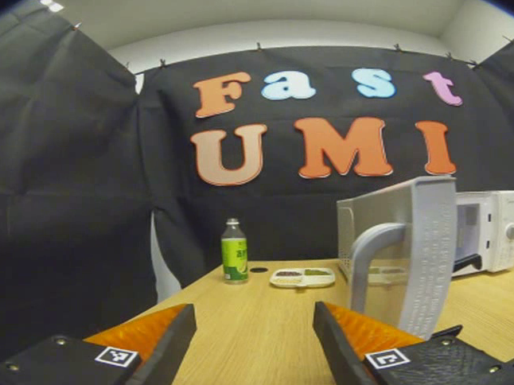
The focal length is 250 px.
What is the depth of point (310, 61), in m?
1.071
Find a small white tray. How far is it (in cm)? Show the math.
Location: (288, 277)
Endpoints: (270, 277), (334, 277)
Size in the image = 334 − 270 = 64 px
Physical size ≈ 16.4 cm
Depth = focal length × physical size / size in the image = 250 × 16.4 / 64 = 64.1 cm
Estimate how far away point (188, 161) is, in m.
1.118
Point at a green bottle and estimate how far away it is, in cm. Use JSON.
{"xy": [235, 241], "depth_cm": 60.3}
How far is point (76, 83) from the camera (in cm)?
77.1
